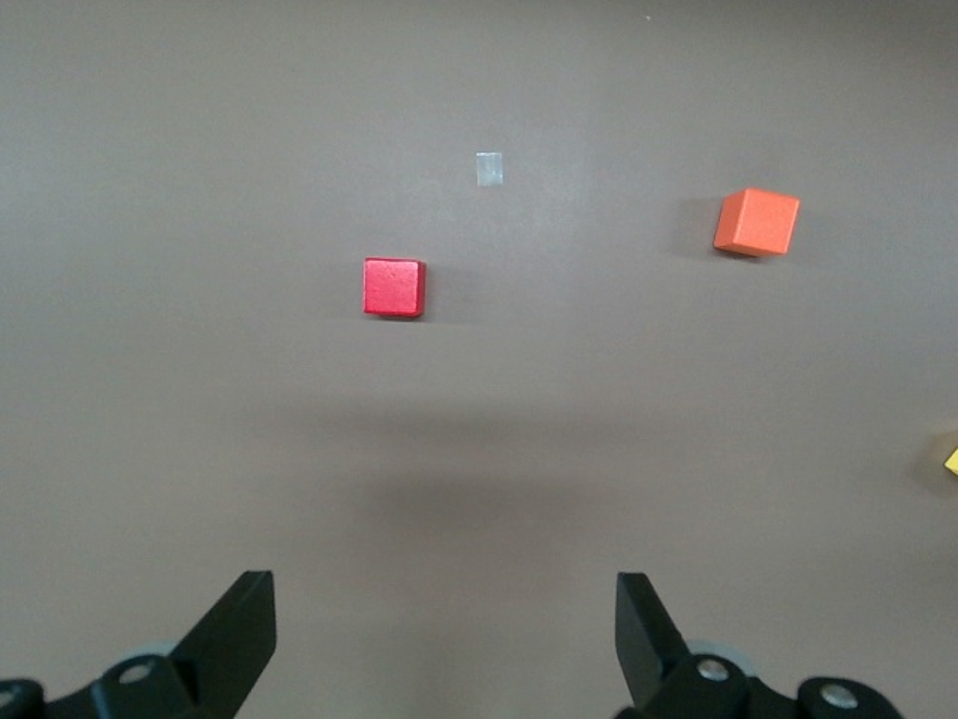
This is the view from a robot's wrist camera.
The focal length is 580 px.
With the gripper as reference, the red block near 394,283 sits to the left.
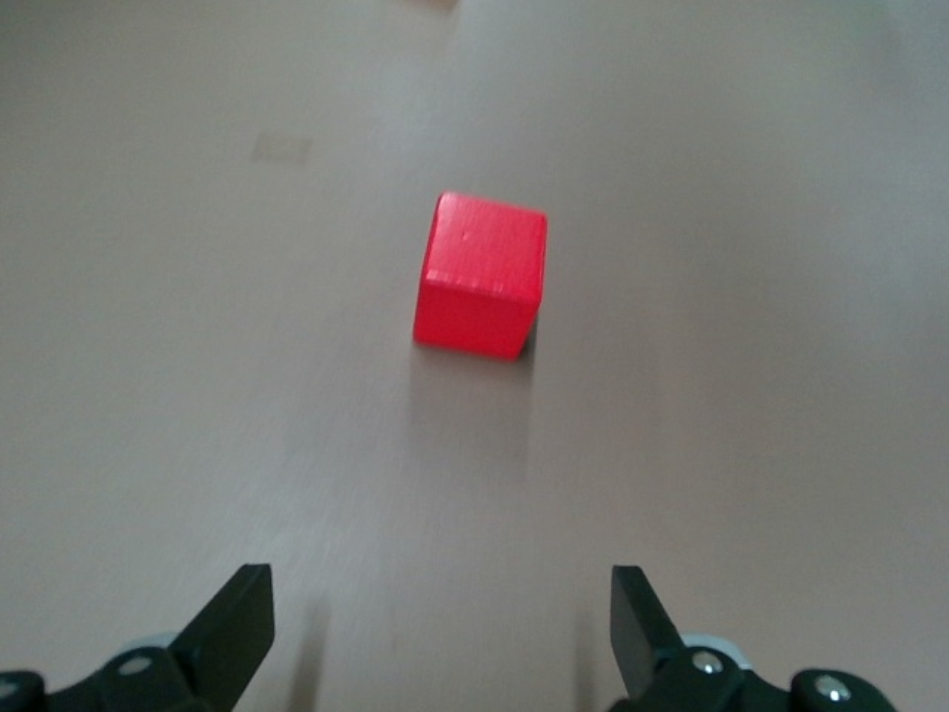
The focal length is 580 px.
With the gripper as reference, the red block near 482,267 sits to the right.
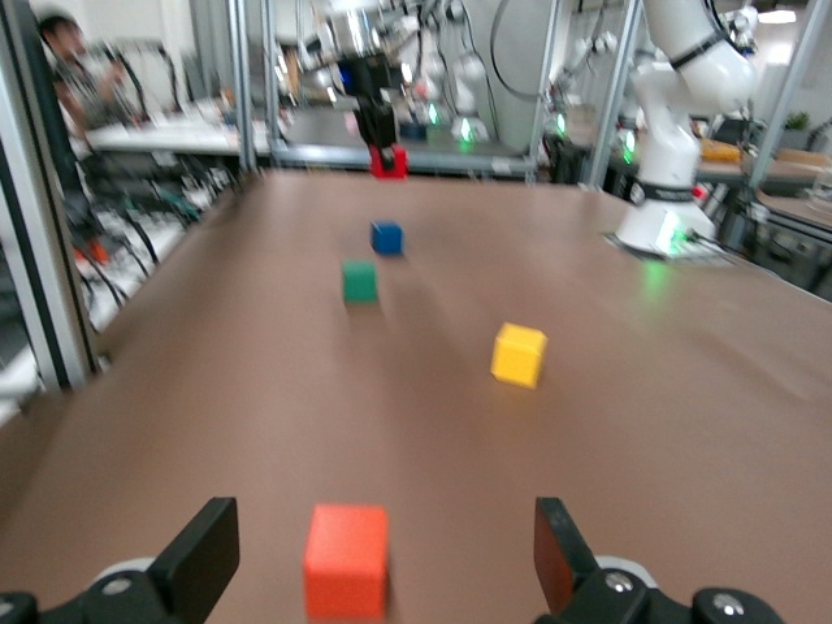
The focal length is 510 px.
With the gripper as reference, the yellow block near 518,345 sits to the right.
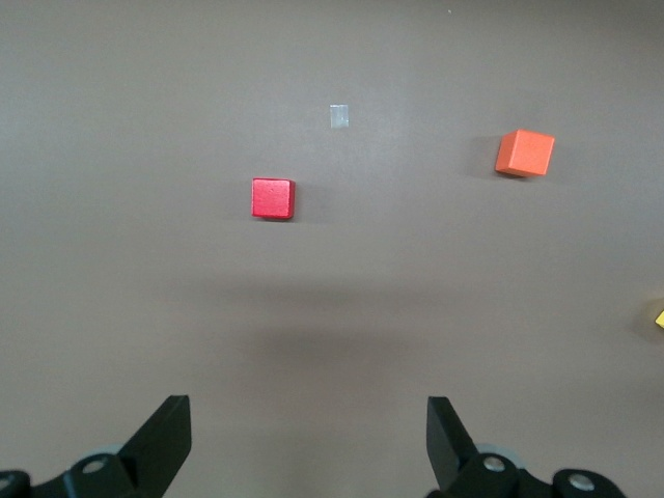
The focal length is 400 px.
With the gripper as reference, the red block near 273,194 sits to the left.
